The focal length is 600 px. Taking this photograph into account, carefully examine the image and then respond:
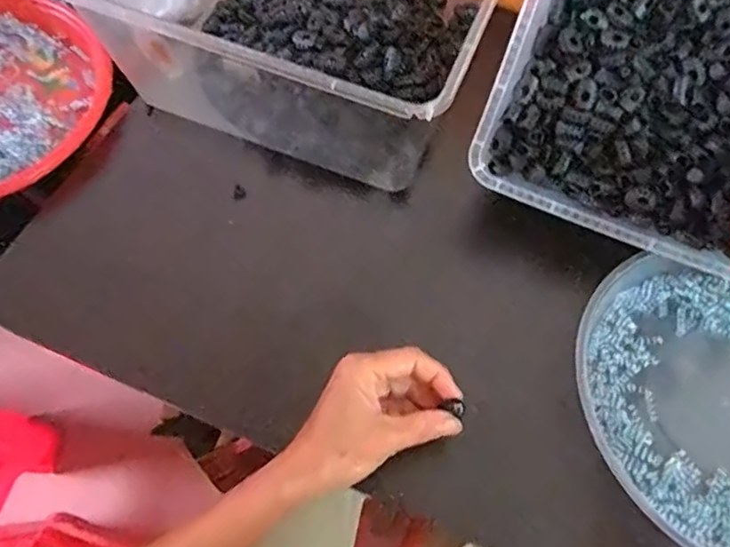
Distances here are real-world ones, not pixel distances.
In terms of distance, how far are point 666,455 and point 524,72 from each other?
296 millimetres

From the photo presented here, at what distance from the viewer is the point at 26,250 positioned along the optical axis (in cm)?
48.0

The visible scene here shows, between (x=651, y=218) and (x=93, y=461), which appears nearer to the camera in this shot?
(x=651, y=218)

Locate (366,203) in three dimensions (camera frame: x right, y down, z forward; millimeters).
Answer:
(3, -63, 529)

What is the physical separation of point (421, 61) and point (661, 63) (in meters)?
0.204

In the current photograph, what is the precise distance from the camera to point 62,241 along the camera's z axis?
0.487 metres

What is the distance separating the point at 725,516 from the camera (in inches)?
15.71

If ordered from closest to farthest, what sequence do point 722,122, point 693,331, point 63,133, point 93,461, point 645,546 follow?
point 722,122 → point 693,331 → point 63,133 → point 645,546 → point 93,461

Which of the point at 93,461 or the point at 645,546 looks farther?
the point at 93,461

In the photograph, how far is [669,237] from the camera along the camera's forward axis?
433 millimetres

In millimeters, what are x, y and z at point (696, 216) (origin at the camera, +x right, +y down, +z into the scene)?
(247, -43, 429)

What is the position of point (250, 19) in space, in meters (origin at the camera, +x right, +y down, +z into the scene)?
(-0.107, -0.242, 0.561)

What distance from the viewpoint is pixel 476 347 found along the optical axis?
602 mm

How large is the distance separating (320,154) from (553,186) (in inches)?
7.80

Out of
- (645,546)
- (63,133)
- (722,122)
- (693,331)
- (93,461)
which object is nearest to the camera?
(722,122)

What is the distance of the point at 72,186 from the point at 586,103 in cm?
43.6

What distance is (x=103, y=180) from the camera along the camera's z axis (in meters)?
0.530

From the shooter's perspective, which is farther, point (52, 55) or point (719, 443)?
point (52, 55)

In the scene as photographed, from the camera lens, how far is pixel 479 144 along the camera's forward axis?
1.437ft

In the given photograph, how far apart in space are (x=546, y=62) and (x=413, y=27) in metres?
0.161

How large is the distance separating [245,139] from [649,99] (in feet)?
1.070

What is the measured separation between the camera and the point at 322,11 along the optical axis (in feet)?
1.763

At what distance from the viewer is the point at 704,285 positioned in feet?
1.544
